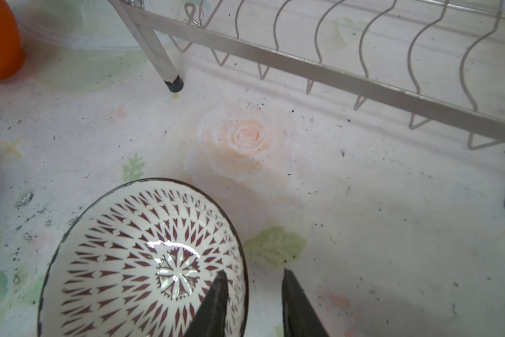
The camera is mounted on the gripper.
what's the forward distance to the lattice bowl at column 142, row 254 from the fingertips along the gripper's pointing direction
Give it in centimeters.
4.6
Q: lateral offset of the lattice bowl from the end effector's fingertips. Give it in centimeters. Positive means right.
-8.1
